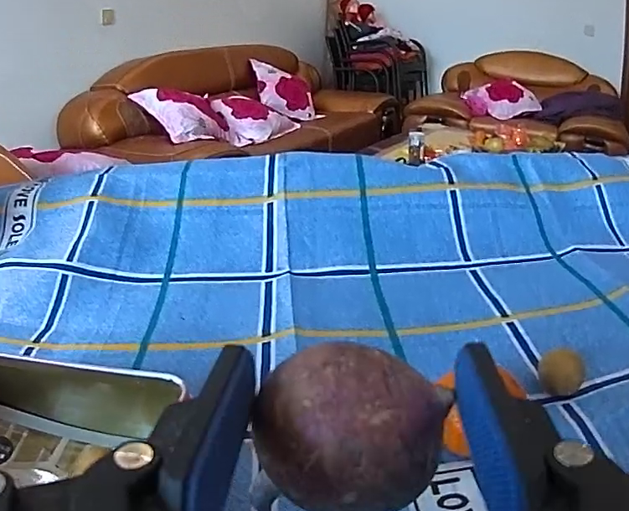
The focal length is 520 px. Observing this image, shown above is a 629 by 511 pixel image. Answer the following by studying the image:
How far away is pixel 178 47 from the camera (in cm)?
287.9

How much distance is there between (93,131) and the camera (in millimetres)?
2163

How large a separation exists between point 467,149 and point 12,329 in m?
1.906

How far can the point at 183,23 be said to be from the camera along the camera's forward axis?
2855mm

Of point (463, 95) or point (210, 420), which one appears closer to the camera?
point (210, 420)

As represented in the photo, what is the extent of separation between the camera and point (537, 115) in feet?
9.943

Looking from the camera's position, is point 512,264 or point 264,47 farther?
point 264,47

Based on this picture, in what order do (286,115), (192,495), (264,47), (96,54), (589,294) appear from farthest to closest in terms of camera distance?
(264,47), (286,115), (96,54), (589,294), (192,495)

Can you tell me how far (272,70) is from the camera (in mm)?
3091

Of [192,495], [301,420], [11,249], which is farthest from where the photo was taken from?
[11,249]

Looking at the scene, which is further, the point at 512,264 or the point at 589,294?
the point at 512,264

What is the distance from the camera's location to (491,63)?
351.8cm

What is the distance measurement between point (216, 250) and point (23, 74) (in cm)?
229.6

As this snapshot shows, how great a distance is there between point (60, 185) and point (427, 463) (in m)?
0.420

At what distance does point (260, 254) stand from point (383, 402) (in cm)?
29.2

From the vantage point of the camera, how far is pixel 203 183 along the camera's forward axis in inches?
16.90

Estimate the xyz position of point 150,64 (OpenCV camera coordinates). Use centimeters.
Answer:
(-87.8, -98.5, 246.7)

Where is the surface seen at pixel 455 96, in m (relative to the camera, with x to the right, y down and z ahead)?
(0.978, -1.109, 3.369)

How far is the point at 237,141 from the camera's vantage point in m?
2.369

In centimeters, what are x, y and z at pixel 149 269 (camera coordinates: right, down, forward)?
(-12.5, 1.1, 37.5)

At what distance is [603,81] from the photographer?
321.9 cm

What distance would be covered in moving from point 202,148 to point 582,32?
10.429 ft

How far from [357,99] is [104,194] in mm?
3193
